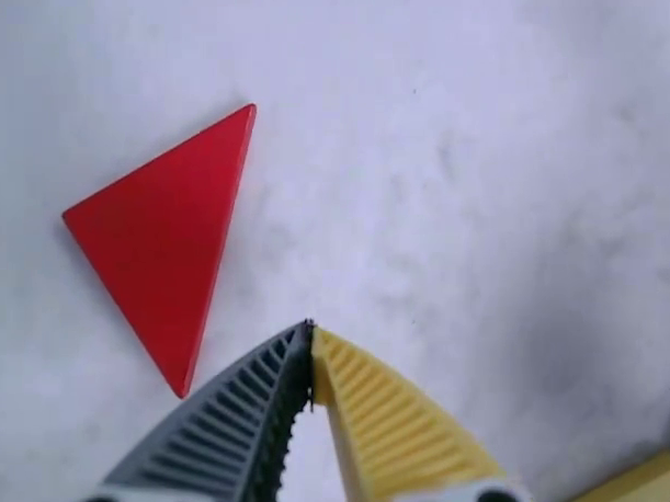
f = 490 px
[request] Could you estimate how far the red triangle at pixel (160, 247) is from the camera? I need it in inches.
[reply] 5.9 in
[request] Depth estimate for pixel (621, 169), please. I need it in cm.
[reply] 16.3 cm
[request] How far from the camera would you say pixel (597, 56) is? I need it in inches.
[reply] 6.5 in
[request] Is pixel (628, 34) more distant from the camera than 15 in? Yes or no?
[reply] no
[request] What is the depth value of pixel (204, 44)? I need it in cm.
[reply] 16.1 cm
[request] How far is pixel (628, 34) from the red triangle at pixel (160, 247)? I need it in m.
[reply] 0.167 m
